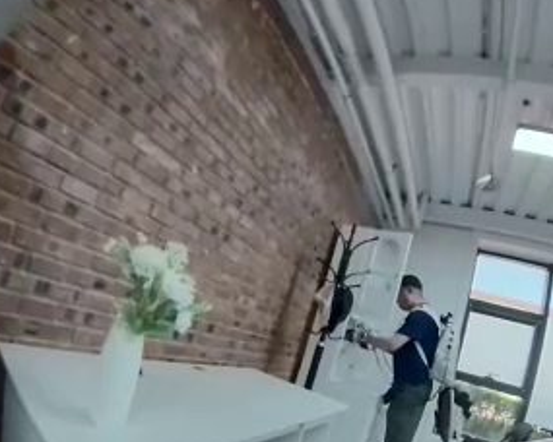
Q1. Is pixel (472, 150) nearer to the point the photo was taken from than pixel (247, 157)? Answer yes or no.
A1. No.

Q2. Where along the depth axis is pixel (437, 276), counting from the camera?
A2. 2.92 meters.

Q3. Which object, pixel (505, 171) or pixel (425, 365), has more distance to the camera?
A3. Pixel (505, 171).

